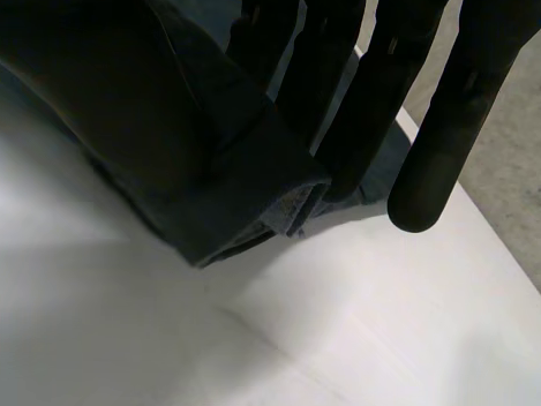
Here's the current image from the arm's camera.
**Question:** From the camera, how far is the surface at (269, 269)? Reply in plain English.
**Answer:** Around 237mm.

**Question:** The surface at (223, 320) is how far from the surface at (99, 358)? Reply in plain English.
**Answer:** That's roughly 57mm.

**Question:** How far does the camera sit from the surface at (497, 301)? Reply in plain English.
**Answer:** It's roughly 430mm from the lens.

